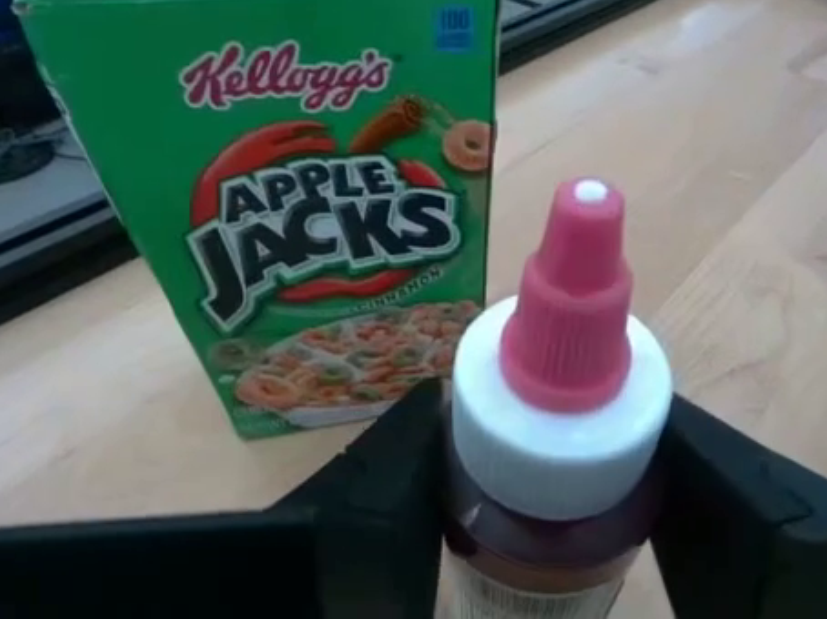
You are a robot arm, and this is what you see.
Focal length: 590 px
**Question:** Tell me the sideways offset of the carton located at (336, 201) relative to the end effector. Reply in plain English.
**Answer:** Compared with the fingertips, the carton located at (336, 201) sits off to the side by 0.040 meters to the left.

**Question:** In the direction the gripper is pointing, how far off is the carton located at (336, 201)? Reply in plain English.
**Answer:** Depth-wise, along the approach, the carton located at (336, 201) lies in front of the fingers by 0.022 meters.

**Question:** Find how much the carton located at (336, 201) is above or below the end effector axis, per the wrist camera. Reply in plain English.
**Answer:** In the gripper frame, the vertical correction needed to align with the carton located at (336, 201) is 0.033 meters up.

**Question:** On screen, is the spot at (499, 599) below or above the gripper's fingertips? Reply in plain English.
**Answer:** In the picture, the spot at (499, 599) is below the gripper's fingertips.

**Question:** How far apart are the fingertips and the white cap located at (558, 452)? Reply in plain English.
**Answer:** Measured from the fingertips, the white cap located at (558, 452) is 0.040 meters away.

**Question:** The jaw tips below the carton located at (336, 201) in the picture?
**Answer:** Yes.

